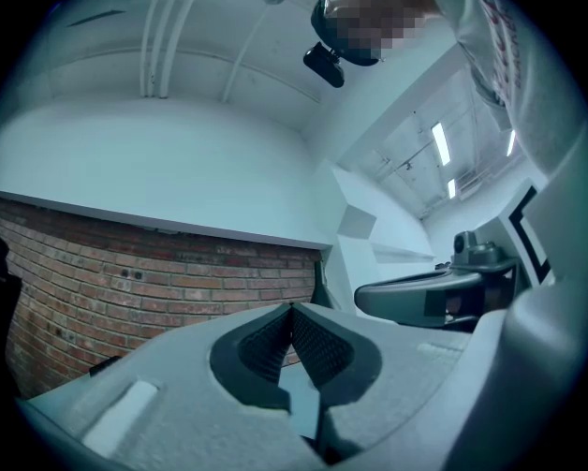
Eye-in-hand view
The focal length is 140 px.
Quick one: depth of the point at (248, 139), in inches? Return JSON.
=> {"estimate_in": 41.3}
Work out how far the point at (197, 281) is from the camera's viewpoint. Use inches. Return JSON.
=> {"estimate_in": 22.3}
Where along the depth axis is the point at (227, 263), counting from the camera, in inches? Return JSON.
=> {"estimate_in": 26.8}
